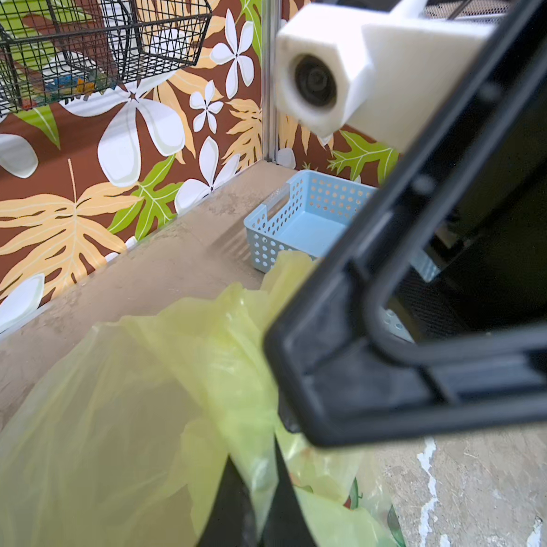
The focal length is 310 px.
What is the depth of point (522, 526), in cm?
27.8
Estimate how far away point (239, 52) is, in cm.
66.8
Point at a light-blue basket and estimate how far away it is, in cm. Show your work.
Position in the image: (303, 224)
Edge pixels: (253, 265), (347, 180)
Apparent size = √((347 − 253)² + (265 − 180)²) = 127 px
Actual size ≈ 23.0 cm
Depth = focal length × actual size ÷ apparent size = 310 × 23.0 ÷ 127 = 56.1 cm
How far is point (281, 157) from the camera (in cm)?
88.7
